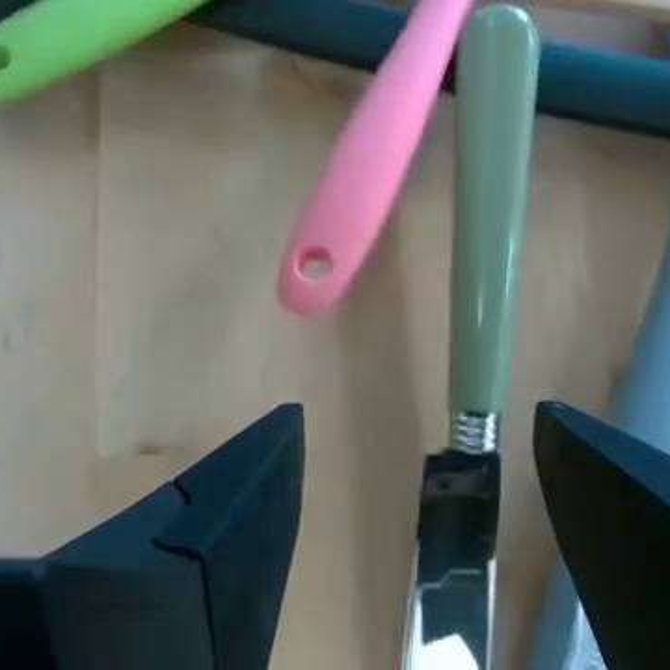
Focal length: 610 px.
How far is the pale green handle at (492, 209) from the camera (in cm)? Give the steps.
Physical size ~ 1.6 cm
Opposite edges: (455, 207), (525, 212)
Size in the image = sqrt((525 - 455)**2 + (212 - 207)**2) = 70 px
Distance from the camera = focal length * physical size / size in the image = 610 * 1.6 / 70 = 13.9 cm
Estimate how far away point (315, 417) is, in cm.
15.1
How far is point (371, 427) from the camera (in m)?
0.15
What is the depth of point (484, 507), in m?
0.14
